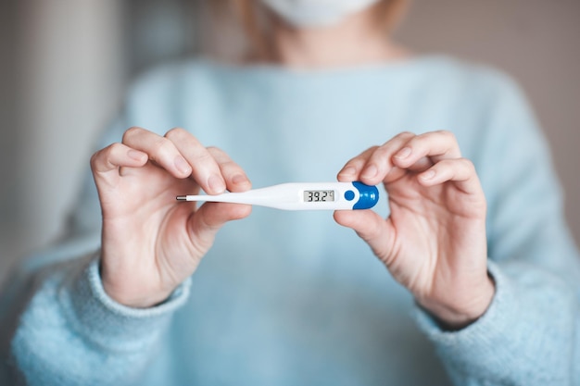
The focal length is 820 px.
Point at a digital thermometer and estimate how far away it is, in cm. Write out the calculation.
Position in the image: (300, 196)
Edges: (178, 198), (378, 196)
Span in the image = sqrt((378 - 178)^2 + (198 - 196)^2) = 200 px
Physical span: about 12.6 cm
Distance = focal length * physical span / span in the image = 820 * 12.6 / 200 = 51.7 cm
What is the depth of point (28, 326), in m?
0.592
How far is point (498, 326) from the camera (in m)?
0.552
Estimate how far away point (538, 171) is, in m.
0.706
